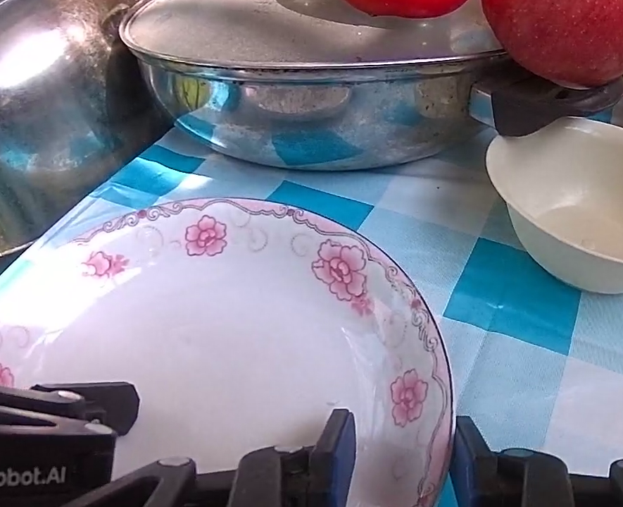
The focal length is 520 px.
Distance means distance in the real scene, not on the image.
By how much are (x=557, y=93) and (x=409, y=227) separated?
0.314ft

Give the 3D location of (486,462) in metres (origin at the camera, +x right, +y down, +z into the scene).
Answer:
(0.034, 0.041, 0.094)

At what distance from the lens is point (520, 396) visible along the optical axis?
179 millimetres

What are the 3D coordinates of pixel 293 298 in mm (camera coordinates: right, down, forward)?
(-7, 17, 202)

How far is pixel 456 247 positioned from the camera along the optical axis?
0.785ft

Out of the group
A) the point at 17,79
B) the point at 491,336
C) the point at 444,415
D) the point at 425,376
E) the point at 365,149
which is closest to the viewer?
the point at 444,415

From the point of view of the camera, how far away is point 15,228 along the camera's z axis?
1.087ft

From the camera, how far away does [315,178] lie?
0.934ft

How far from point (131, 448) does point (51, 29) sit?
0.255m

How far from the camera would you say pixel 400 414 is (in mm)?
153

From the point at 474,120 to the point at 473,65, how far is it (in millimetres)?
38

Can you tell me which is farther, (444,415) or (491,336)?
(491,336)

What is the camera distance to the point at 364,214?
261 mm

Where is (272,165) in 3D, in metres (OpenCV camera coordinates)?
(-0.022, -0.048, 0.282)

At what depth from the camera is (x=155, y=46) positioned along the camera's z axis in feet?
0.798

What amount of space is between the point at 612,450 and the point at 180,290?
18.0cm

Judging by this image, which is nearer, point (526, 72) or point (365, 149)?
point (526, 72)

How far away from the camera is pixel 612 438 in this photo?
160 millimetres

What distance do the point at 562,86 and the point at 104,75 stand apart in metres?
0.262

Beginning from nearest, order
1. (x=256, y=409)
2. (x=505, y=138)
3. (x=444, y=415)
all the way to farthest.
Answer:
(x=444, y=415)
(x=256, y=409)
(x=505, y=138)

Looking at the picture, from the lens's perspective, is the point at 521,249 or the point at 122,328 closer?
the point at 122,328

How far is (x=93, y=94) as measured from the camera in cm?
30.4

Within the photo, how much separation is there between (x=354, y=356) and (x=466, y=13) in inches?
6.51
